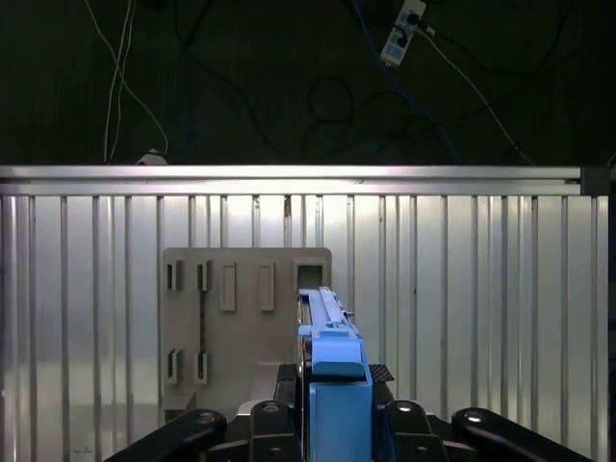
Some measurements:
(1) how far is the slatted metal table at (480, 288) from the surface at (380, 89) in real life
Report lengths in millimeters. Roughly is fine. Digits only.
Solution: 1003
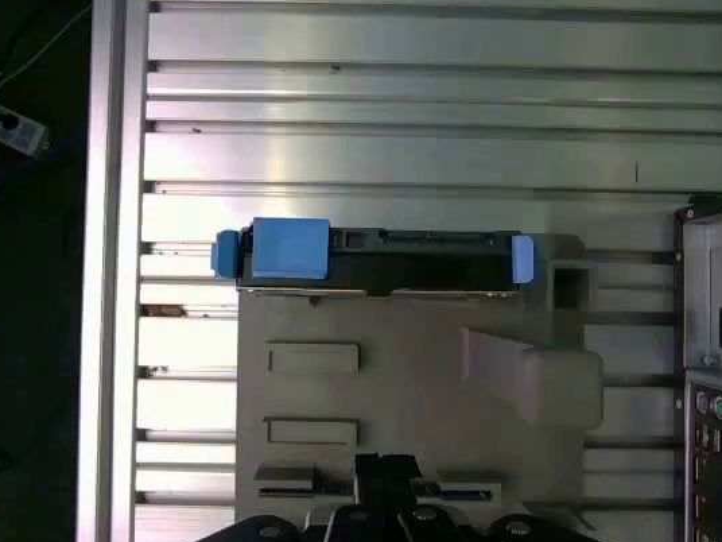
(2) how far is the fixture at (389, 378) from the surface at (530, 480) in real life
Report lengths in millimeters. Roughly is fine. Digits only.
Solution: 108
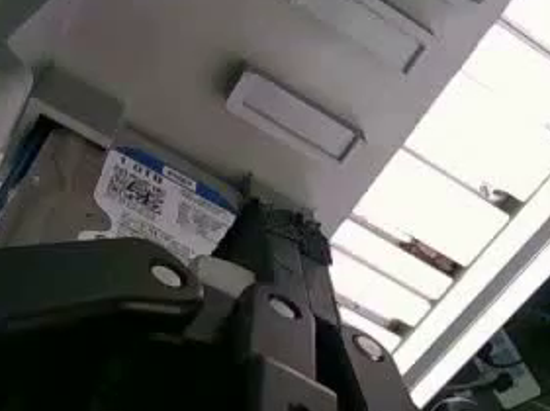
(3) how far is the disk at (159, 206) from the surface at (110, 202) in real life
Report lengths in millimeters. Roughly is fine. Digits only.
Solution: 25
